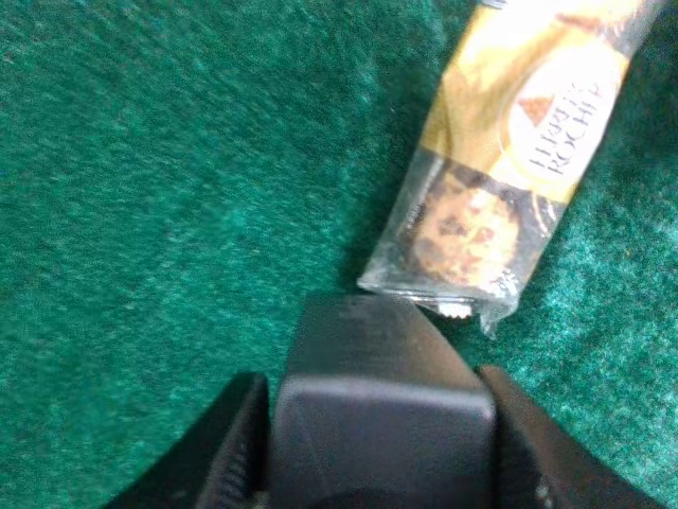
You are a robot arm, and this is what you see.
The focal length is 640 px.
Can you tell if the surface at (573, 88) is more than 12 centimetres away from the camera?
Yes
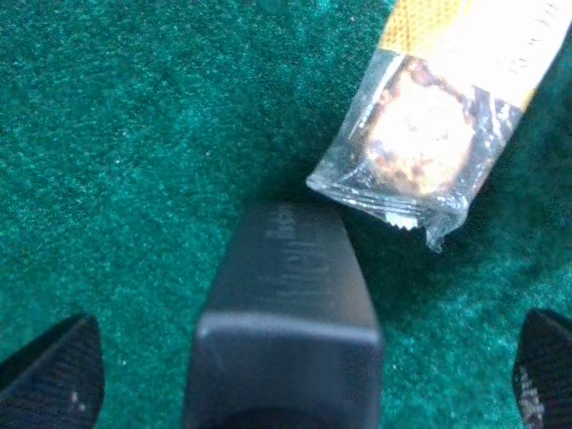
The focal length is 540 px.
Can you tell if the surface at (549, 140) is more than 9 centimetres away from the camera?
Yes
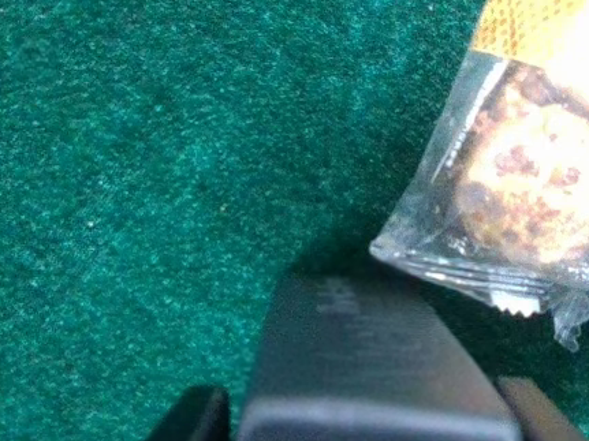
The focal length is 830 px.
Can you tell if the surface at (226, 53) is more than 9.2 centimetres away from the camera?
Yes
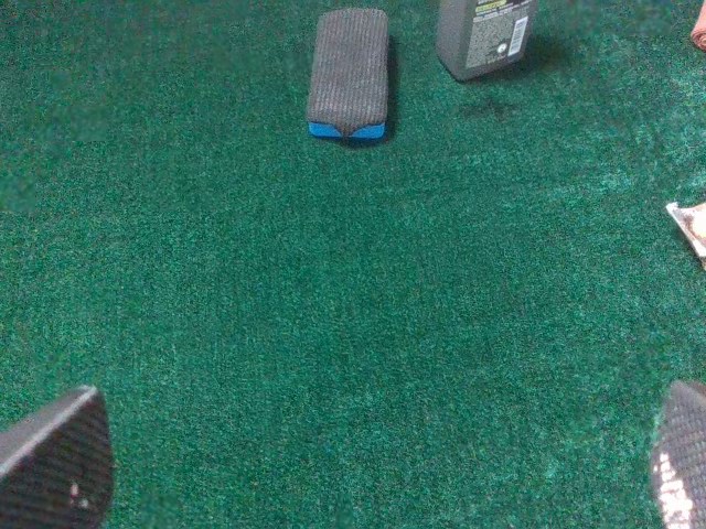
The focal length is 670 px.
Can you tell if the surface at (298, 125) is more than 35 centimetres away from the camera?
Yes
